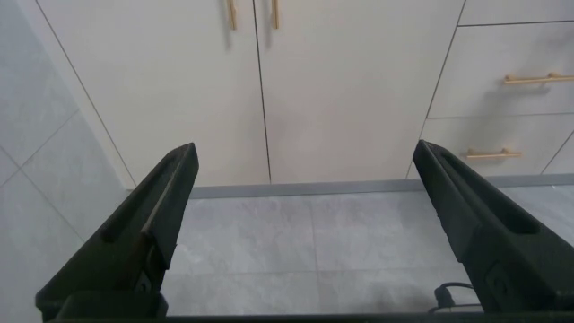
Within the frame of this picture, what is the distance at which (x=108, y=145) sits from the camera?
30.14 inches

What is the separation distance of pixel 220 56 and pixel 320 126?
30.0 centimetres

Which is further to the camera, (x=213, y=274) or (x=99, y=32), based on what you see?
(x=213, y=274)

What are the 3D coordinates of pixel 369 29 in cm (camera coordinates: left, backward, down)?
(-17.3, -59.7, -28.2)

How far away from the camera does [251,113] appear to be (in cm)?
72.5

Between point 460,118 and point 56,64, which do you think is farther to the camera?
point 460,118

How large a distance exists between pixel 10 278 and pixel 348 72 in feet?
2.498

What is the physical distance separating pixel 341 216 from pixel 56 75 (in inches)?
32.87

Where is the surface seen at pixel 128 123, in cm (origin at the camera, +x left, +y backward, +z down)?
(39.3, -72.3, -10.6)

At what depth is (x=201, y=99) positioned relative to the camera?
69.0 cm

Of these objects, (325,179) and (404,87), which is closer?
(404,87)

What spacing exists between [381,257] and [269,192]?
0.411 metres

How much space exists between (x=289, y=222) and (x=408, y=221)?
1.263 ft

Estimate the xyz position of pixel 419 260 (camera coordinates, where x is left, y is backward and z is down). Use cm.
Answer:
(-39.4, -84.8, 28.0)

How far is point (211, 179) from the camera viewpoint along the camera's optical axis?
0.879 meters

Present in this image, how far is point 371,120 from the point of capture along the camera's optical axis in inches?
29.82

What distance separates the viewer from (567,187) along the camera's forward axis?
1002mm

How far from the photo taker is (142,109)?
70.0 cm

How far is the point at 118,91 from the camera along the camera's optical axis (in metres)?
0.662

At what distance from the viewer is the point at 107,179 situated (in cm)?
78.8

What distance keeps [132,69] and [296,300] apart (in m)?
0.695
